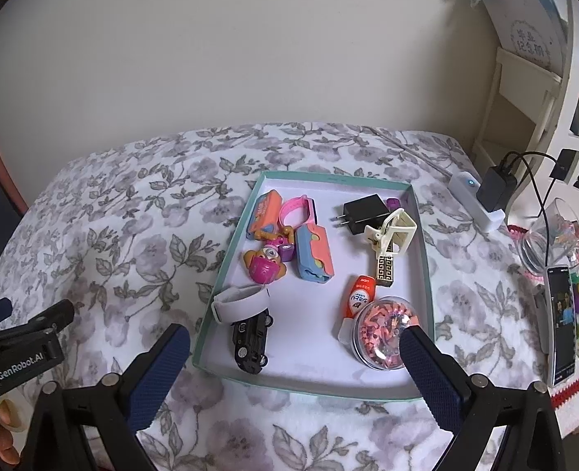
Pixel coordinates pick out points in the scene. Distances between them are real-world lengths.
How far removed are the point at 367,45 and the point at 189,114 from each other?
46.1 cm

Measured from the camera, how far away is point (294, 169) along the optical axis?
1.406 feet

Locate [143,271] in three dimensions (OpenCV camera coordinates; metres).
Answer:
(-0.208, 0.048, 0.314)

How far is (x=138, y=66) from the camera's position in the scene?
1.524 feet

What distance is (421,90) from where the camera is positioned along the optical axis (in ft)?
1.511

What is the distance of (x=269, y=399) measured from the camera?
20.4 cm

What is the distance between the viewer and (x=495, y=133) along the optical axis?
0.465 metres

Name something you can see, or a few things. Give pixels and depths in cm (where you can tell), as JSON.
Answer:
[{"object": "flower-print blanket", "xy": [132, 250], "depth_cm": 34.1}, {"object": "black toy car", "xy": [250, 342], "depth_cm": 21.9}, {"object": "phone", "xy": [561, 323]}, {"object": "gold-and-black patterned bar", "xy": [387, 268], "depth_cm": 26.9}, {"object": "cream clip", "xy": [393, 228], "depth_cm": 24.3}, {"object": "pink watch", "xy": [298, 211], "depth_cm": 35.7}]

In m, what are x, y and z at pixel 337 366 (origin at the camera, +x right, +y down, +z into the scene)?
(0.047, 0.127, 0.220)

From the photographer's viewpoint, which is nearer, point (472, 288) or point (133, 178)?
point (472, 288)

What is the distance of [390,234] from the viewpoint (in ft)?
0.819

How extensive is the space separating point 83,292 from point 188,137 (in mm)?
431

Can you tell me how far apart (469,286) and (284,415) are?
0.267 meters

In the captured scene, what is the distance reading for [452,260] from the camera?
288 mm

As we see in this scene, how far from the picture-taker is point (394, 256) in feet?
0.970

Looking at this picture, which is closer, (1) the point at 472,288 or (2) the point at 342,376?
(2) the point at 342,376

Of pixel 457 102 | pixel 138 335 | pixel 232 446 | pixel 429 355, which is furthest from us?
pixel 457 102

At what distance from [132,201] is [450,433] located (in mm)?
599
